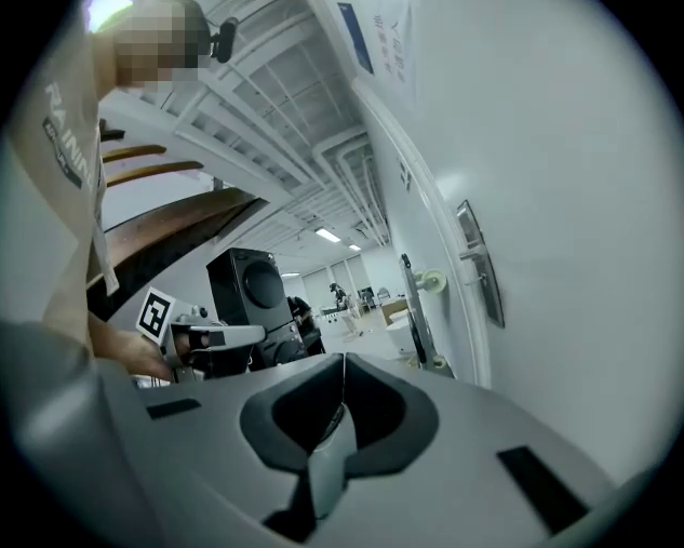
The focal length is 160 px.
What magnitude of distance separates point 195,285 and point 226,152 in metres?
1.954

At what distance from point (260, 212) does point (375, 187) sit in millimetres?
1749

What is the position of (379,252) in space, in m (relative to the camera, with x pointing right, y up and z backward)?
(1.045, 0.598, -4.419)

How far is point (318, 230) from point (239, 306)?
220.5 centimetres

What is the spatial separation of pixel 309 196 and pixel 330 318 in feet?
10.808

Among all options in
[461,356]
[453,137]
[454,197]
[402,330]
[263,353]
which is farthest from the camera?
[402,330]

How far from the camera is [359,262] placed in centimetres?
459.3

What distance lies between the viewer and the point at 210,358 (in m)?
0.174

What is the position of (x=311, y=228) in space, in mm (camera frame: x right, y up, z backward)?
(-637, 954, -3333)

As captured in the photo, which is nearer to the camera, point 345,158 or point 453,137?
point 453,137

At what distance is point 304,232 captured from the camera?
335.0 cm

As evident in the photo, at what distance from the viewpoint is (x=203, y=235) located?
186.2cm

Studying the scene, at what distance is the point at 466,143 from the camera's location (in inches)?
8.39

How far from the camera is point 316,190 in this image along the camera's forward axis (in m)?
1.979

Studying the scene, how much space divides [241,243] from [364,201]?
101.11 inches

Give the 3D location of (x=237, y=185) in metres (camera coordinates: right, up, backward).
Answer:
(-1.060, 0.890, -1.366)

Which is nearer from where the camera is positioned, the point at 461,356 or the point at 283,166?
the point at 461,356

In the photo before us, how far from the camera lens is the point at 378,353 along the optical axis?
265.1 cm

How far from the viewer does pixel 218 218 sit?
68.81 inches

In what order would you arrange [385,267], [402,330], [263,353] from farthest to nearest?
[385,267]
[402,330]
[263,353]

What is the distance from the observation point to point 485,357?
43.1 centimetres

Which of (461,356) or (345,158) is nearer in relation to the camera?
(461,356)

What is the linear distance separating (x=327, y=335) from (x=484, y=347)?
14.362ft
